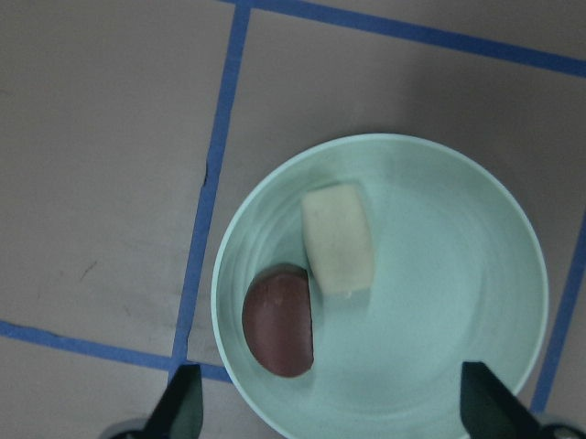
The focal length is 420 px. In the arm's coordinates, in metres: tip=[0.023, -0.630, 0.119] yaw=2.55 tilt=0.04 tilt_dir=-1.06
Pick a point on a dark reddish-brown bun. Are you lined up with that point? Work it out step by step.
Dark reddish-brown bun: at (279, 321)
Spot straight below the gripper: (320, 293)
Gap right in the image ~ -0.023 m
Gap up in the image ~ -0.005 m
Image right, in the arm's axes = (cos(yaw), sin(yaw)) = (cos(2.55), sin(2.55)) = (-0.830, 0.558)
Image up, in the arm's axes = (-sin(yaw), cos(yaw)) = (-0.558, -0.830)
Move = gap right * image right + gap up * image up = -0.023 * (-0.830, 0.558) + (-0.005) * (-0.558, -0.830) = (0.022, -0.009) m
New position = tip + move = (0.023, -0.630) + (0.022, -0.009) = (0.045, -0.639) m
Length of the move = sqrt(0.022**2 + (-0.009)**2) = 0.024 m
Lined up (within 0.02 m)? 0.024 >= 0.02, so no
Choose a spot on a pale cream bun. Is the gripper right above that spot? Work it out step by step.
Pale cream bun: at (340, 238)
Spot straight below the gripper: (320, 293)
Gap right in the image ~ 0.012 m
Gap up in the image ~ 0.038 m
Image right, in the arm's axes = (cos(yaw), sin(yaw)) = (cos(2.55), sin(2.55)) = (-0.830, 0.558)
Image up, in the arm's axes = (-sin(yaw), cos(yaw)) = (-0.558, -0.830)
Move = gap right * image right + gap up * image up = 0.012 * (-0.830, 0.558) + 0.038 * (-0.558, -0.830) = (-0.031, -0.025) m
New position = tip + move = (0.023, -0.630) + (-0.031, -0.025) = (-0.008, -0.655) m
Length of the move = sqrt((-0.031)**2 + (-0.025)**2) = 0.040 m
Lined up (within 0.02 m)? 0.040 >= 0.02, so no
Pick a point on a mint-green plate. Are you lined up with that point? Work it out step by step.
Mint-green plate: at (439, 302)
Spot straight below the gripper: (320, 293)
Gap right in the image ~ 0.076 m
Gap up in the image ~ -0.006 m
Image right, in the arm's axes = (cos(yaw), sin(yaw)) = (cos(2.55), sin(2.55)) = (-0.830, 0.558)
Image up, in the arm's axes = (-sin(yaw), cos(yaw)) = (-0.558, -0.830)
Move = gap right * image right + gap up * image up = 0.076 * (-0.830, 0.558) + (-0.006) * (-0.558, -0.830) = (-0.060, 0.047) m
New position = tip + move = (0.023, -0.630) + (-0.060, 0.047) = (-0.037, -0.583) m
Length of the move = sqrt((-0.060)**2 + 0.047**2) = 0.076 m
Lined up (within 0.02 m)? 0.076 >= 0.02, so no
